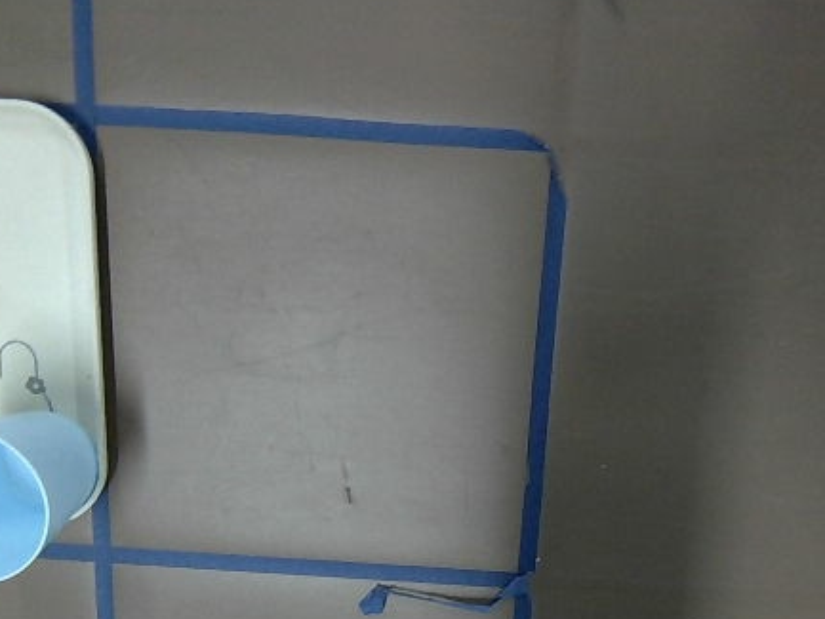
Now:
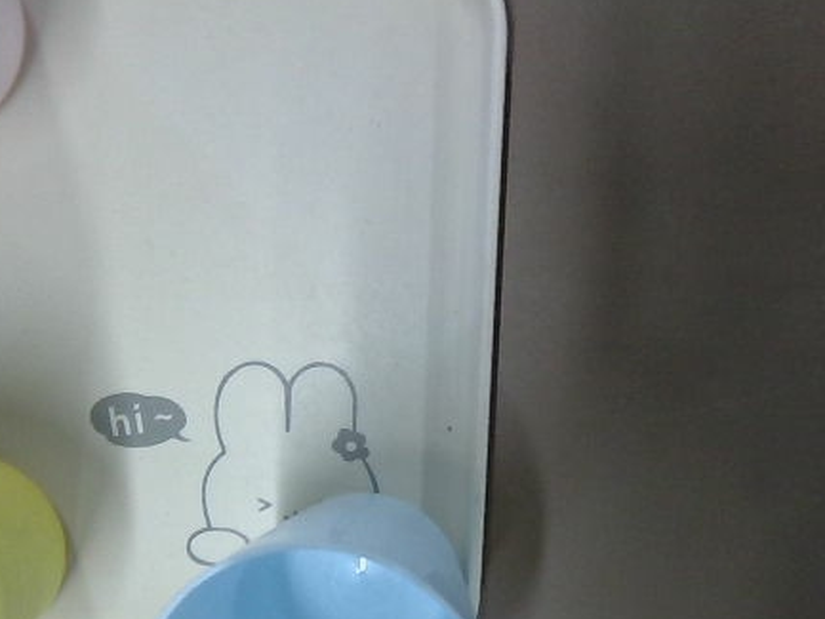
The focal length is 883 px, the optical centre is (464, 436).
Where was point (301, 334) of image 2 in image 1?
[3, 325]
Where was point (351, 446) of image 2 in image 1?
[36, 386]
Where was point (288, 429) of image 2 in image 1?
[1, 376]
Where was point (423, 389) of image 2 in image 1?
[71, 355]
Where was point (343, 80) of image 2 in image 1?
[15, 191]
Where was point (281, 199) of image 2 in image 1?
out of view
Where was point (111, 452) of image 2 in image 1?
out of view
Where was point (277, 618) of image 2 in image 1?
out of view
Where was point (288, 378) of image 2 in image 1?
out of view
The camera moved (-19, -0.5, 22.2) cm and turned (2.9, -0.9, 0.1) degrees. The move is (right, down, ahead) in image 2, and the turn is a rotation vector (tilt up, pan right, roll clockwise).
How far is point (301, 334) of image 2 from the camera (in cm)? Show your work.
Same point in image 1: (3, 325)
Lens distortion: small
Without the rotation = (3, 325) rotated by (-2.9, 0.9, -0.1) degrees = (23, 372)
Shift in x = 23 - 301 = -278 px
Pixels from centre = 23 - 464 = -441 px
Depth = (focal length * move right - pixels from centre * move ahead) / shift = (883 * (-19) - (-441) * 22.2) / (-278) = (-16777 - (-9790.2)) / (-278) = -6986.8 / (-278) = 25.1 cm
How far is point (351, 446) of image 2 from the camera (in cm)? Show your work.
Same point in image 1: (36, 386)
Lens distortion: small
Without the rotation = (36, 386) rotated by (-2.9, 0.9, -0.1) degrees = (54, 432)
Shift in x = 54 - 351 = -297 px
Pixels from centre = 54 - 464 = -410 px
Depth = (focal length * move right - pixels from centre * move ahead) / shift = (883 * (-19) - (-410) * 22.2) / (-297) = (-16777 - (-9102)) / (-297) = -7675 / (-297) = 25.8 cm
